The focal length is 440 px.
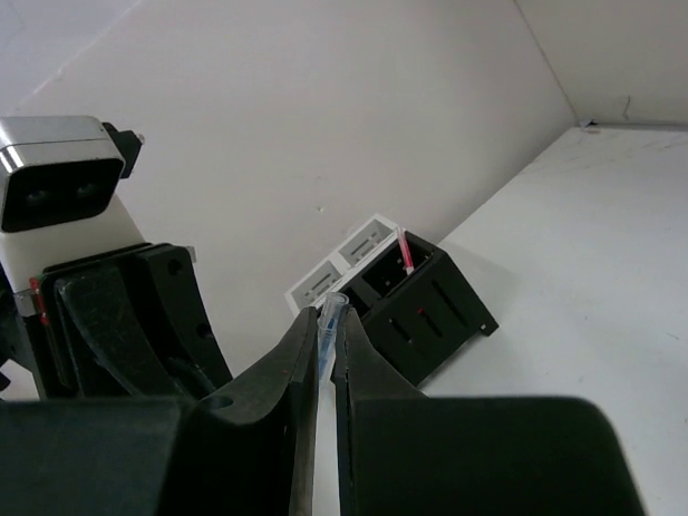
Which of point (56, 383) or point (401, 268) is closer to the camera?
point (56, 383)

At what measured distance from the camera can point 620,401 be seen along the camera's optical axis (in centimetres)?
37.8

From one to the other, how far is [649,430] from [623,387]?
4.4 cm

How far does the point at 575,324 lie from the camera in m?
0.463

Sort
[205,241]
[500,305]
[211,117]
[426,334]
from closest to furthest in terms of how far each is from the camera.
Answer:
[426,334], [500,305], [211,117], [205,241]

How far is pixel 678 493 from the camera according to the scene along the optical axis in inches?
12.15

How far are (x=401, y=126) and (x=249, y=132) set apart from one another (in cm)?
24.5

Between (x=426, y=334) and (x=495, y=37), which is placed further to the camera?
(x=495, y=37)

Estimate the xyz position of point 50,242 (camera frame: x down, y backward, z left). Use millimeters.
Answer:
(-7, -184, 123)

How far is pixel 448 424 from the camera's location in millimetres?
32

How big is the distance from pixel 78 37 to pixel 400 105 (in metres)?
0.469

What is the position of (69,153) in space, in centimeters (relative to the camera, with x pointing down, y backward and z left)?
(-3.9, -16.2, 10.1)

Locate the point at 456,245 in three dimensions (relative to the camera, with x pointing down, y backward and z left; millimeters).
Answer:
(-20, -715, -183)

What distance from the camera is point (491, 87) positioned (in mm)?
738

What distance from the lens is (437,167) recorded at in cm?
75.3

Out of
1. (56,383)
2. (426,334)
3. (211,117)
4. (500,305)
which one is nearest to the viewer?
(56,383)

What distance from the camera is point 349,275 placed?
0.578 meters

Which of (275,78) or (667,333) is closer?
(667,333)

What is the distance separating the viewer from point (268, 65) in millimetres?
648

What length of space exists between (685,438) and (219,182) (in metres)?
0.623

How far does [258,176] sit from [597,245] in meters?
0.481

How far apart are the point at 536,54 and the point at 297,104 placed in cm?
42.1

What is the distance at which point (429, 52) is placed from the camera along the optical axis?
699 mm
